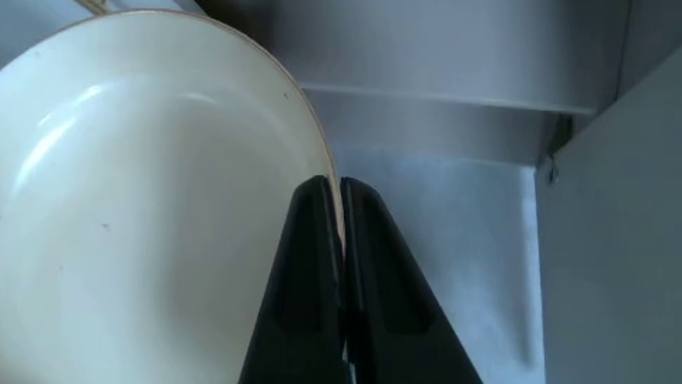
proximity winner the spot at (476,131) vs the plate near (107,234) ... the plate near (107,234)
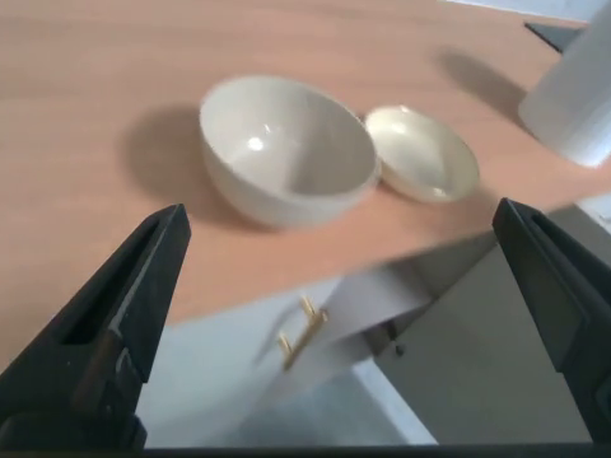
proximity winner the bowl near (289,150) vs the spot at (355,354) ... the bowl near (289,150)
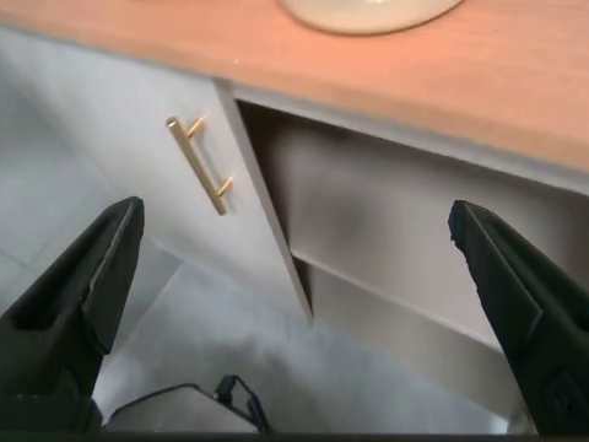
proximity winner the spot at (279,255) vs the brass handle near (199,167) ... the brass handle near (199,167)
